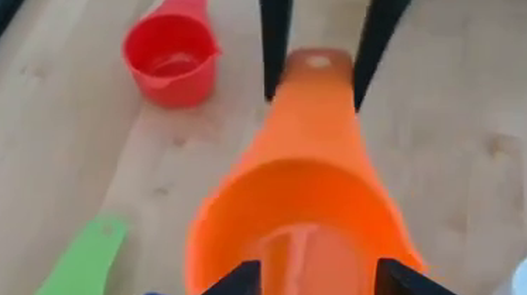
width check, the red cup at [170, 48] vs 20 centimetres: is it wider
Nope

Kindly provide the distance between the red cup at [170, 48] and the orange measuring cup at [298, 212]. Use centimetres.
26.8 centimetres

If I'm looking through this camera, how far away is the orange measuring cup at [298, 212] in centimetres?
19.5 centimetres

